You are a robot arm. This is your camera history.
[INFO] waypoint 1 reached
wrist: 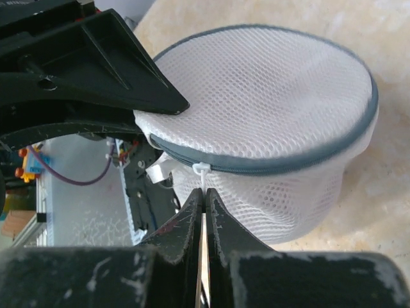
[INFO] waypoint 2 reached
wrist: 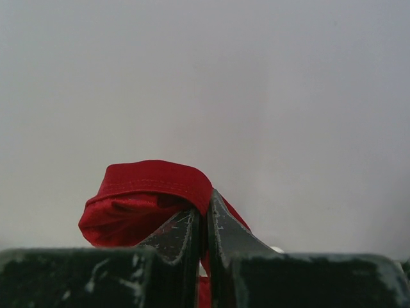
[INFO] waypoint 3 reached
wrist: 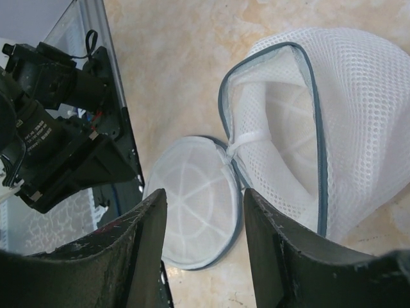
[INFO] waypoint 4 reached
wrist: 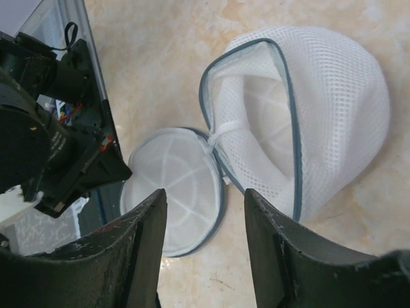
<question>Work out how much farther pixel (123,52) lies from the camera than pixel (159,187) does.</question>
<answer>93 mm</answer>
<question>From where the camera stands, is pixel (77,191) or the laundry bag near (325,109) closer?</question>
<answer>The laundry bag near (325,109)</answer>
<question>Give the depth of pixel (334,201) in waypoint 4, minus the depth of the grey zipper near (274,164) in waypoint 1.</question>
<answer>114 mm</answer>
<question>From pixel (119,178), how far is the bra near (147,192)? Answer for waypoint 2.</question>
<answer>16 mm</answer>
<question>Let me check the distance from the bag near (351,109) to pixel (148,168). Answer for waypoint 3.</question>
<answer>288 mm</answer>
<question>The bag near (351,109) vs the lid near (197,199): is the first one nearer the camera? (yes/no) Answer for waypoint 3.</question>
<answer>Yes</answer>
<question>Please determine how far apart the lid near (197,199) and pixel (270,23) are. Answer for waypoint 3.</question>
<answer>219 mm</answer>
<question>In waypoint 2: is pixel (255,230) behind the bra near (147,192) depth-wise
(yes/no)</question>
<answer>Yes</answer>
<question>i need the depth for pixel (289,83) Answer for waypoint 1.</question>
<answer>182 mm</answer>
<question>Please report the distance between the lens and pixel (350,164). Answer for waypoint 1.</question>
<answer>269 mm</answer>
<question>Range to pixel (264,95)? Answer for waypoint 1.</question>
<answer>177 mm</answer>
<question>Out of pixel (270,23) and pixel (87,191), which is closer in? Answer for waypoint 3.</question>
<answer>Pixel (270,23)</answer>
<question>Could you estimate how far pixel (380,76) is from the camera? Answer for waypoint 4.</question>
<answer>217 mm</answer>
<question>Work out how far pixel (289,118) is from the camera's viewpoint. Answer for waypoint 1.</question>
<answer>162 mm</answer>
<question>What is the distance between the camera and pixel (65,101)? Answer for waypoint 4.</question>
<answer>474 mm</answer>
